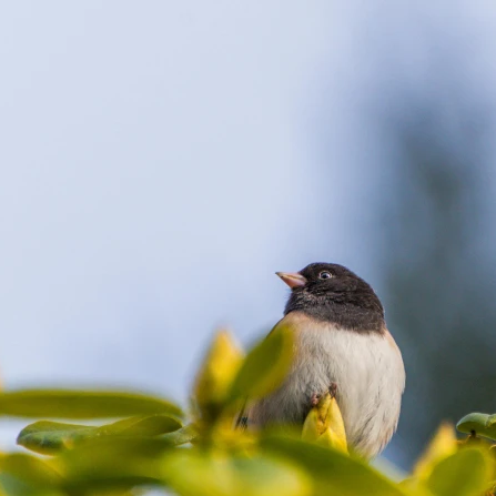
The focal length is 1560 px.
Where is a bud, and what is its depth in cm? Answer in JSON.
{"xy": [216, 373], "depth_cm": 58.9}
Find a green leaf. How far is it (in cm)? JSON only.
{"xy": [68, 404], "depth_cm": 56.5}
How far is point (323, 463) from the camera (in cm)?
54.9
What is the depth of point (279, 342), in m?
0.564
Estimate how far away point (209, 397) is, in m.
0.581
